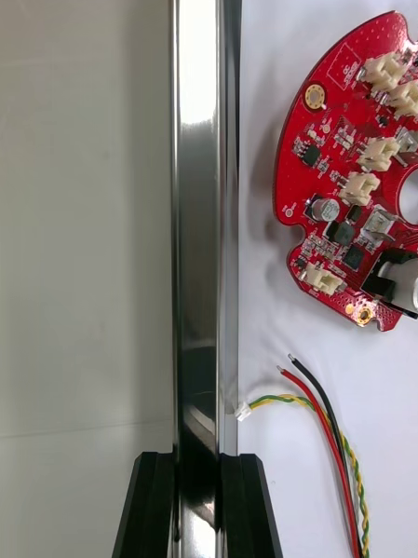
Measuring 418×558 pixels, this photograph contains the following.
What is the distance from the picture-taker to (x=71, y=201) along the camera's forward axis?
0.395ft

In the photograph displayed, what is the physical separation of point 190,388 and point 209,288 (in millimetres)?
27

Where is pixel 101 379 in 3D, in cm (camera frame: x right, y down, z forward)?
(-3.9, 3.6, 13.0)

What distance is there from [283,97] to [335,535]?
178 millimetres

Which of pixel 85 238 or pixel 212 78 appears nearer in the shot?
pixel 212 78

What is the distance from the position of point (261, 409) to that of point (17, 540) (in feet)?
0.343

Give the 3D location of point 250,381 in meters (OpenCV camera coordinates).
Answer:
(0.016, 0.039, 0.140)

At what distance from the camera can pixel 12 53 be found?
112mm

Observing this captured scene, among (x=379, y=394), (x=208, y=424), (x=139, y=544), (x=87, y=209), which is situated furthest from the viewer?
(x=379, y=394)

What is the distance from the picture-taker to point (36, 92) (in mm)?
114

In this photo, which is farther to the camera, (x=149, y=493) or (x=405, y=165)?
(x=405, y=165)

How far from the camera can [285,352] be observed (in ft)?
0.462

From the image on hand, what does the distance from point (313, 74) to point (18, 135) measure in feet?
0.319

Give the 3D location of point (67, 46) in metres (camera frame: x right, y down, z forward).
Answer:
(-0.044, -0.073, 0.114)

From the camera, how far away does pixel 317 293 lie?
0.444 ft

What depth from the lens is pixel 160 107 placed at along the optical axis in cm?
12.1

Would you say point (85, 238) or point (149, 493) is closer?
point (149, 493)

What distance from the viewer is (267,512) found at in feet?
0.267

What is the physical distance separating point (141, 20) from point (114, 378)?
120mm

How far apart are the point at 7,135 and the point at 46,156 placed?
0.51 inches

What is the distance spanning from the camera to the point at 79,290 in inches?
4.91

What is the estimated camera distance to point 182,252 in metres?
0.094

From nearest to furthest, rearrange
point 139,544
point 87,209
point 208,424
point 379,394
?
point 139,544 < point 208,424 < point 87,209 < point 379,394
